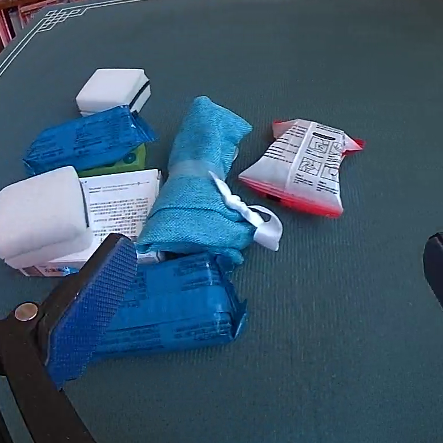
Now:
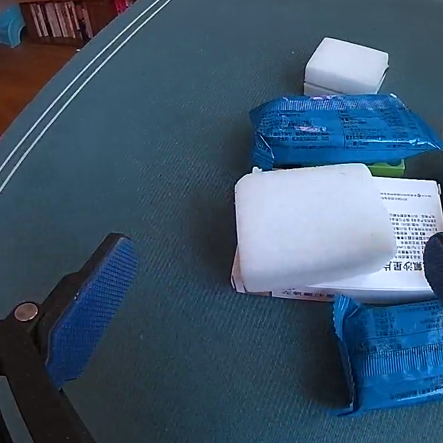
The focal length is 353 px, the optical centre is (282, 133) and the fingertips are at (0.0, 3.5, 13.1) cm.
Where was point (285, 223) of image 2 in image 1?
[11, 221]
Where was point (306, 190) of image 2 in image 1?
[29, 192]
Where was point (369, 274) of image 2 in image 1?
[82, 249]
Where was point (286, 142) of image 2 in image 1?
[38, 161]
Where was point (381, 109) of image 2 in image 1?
[108, 120]
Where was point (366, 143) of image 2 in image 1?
[88, 149]
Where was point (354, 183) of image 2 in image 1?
[58, 182]
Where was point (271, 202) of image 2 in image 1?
[8, 206]
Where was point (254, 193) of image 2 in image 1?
[2, 200]
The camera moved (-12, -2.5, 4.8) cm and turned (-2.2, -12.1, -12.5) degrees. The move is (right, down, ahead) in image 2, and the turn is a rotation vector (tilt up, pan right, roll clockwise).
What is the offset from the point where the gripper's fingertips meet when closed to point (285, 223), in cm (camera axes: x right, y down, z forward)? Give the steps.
Match in image 1: (11, 221)
Lens distortion: too large to triangulate
Depth ≈ 13.2 cm
Right of the camera = (x - centre x) · depth / focal length = (285 - 282) · 13.2 / 353 = 0.1 cm
Down from the camera = (y - centre y) · depth / focal length = (223 - 133) · 13.2 / 353 = 3.4 cm
Offset = (right, down, depth) - fingertips = (0.1, 3.4, 13.2) - (0.0, 3.5, 13.1) = (0.1, -0.1, 0.1) cm
Would closing now pinch that exact spot? yes
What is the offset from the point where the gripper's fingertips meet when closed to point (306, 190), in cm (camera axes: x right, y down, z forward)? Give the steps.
Match in image 1: (29, 192)
Lens distortion: too large to triangulate
Depth ≈ 14.1 cm
Right of the camera = (x - centre x) · depth / focal length = (306 - 282) · 14.1 / 353 = 1.0 cm
Down from the camera = (y - centre y) · depth / focal length = (190 - 133) · 14.1 / 353 = 2.3 cm
Offset = (right, down, depth) - fingertips = (1.0, 2.3, 14.1) - (0.0, 3.5, 13.1) = (1.0, -1.2, 1.0) cm
Would closing now pinch that exact spot? maybe
